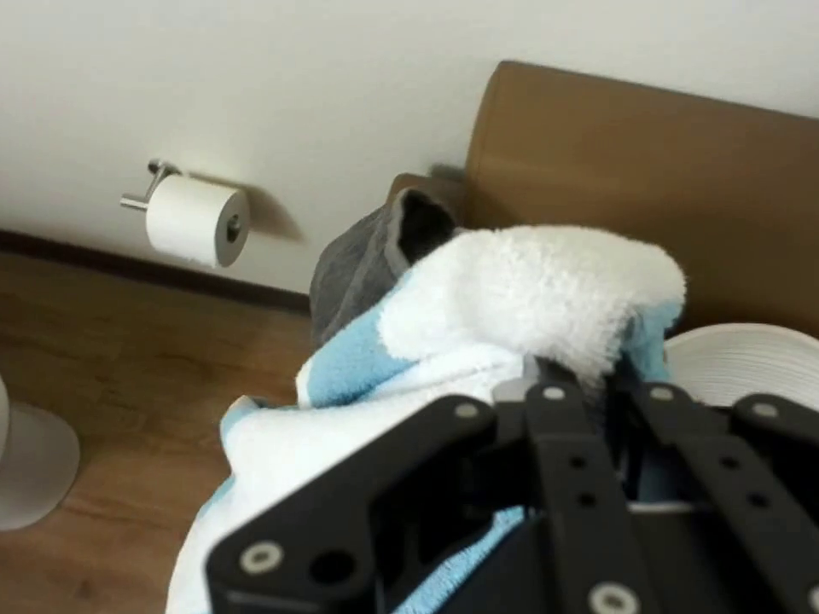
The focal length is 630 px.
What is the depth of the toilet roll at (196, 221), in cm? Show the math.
Actual span ≈ 11.6 cm
Endpoints: (187, 259), (207, 183)
Span in pixels = √((207 − 187)² + (259 − 183)²) = 79 px
Distance from the camera = focal length × actual span ÷ span in pixels = 630 × 11.6 ÷ 79 = 92.5 cm
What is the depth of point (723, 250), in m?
0.586
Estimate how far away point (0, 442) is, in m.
0.933
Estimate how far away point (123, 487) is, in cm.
125.8
